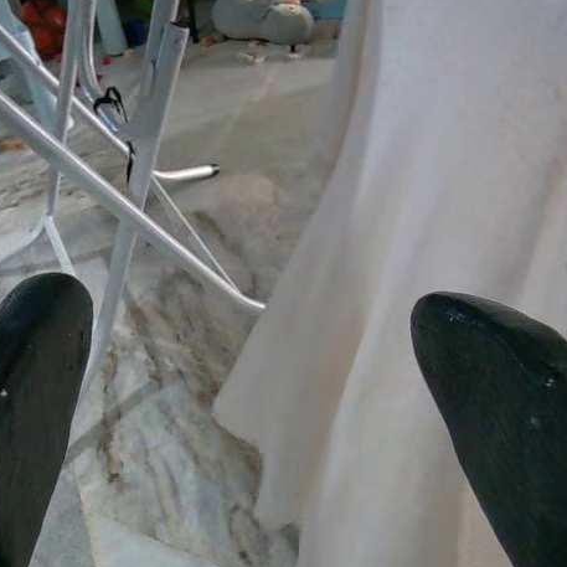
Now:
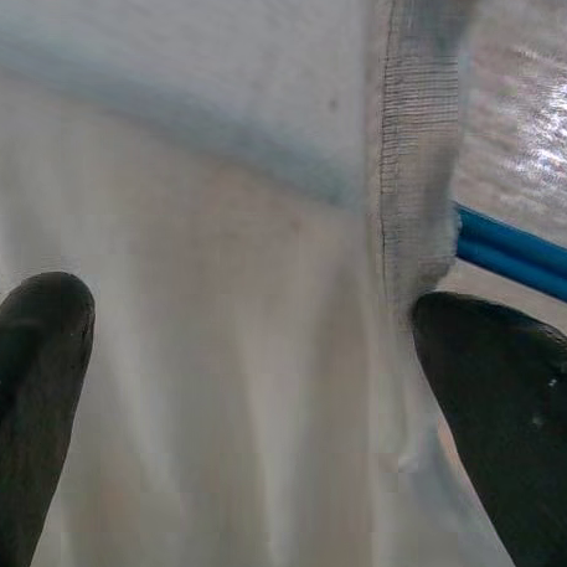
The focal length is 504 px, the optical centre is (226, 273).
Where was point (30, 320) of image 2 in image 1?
on the gripper
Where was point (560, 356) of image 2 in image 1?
on the gripper
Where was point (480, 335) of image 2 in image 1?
on the gripper
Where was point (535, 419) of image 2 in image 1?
on the gripper
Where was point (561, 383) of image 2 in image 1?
on the gripper
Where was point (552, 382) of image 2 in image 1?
on the gripper
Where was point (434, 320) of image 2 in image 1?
on the gripper
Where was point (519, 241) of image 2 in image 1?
out of view
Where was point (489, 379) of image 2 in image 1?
on the gripper
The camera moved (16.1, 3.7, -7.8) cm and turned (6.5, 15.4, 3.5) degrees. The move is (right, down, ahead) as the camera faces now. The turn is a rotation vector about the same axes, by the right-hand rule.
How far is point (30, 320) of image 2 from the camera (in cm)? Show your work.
In image 1: it moves with the camera, so can't triangulate
Depth ~ 7.3 cm
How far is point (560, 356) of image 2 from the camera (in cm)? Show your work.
In image 1: it moves with the camera, so can't triangulate
Depth ~ 6.4 cm
